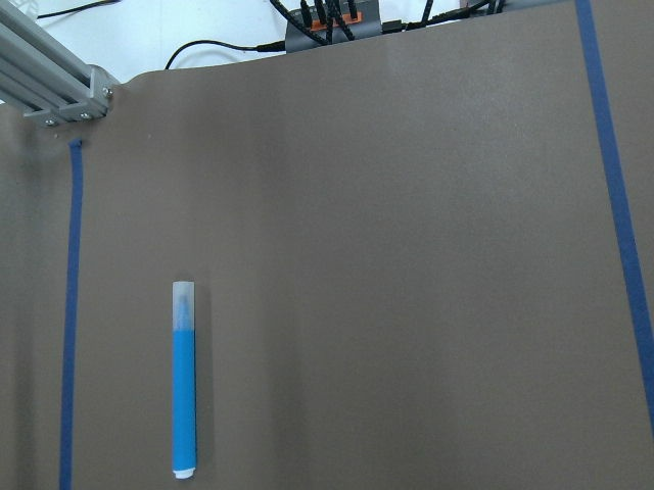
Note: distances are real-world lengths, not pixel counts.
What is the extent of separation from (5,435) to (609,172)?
479mm

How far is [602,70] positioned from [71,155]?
416mm

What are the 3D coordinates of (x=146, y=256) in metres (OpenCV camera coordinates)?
(-0.141, 0.010, 0.368)

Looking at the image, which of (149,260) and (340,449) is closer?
(340,449)

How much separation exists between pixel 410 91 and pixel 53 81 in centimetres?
26.2

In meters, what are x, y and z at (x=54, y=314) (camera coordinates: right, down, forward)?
(-0.217, 0.057, 0.374)

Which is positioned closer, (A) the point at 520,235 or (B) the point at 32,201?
(A) the point at 520,235

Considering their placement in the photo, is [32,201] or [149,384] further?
[32,201]

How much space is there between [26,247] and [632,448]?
1.515 ft

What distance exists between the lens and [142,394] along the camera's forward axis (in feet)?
1.133

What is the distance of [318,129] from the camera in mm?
360

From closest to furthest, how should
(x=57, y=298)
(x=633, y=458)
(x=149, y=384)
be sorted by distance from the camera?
(x=633, y=458) → (x=149, y=384) → (x=57, y=298)

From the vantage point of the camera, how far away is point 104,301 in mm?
367

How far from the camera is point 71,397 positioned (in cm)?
35.7

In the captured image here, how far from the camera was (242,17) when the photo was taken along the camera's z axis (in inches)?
20.52

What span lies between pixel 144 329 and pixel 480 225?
0.256 m

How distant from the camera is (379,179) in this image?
0.342 m

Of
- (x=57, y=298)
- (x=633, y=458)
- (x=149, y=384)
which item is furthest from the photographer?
(x=57, y=298)

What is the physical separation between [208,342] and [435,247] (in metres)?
0.176

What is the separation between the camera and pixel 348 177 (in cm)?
34.7

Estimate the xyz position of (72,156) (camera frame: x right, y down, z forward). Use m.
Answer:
(-0.216, -0.074, 0.399)

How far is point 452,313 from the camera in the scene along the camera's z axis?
1.027ft

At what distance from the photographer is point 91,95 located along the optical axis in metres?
0.372
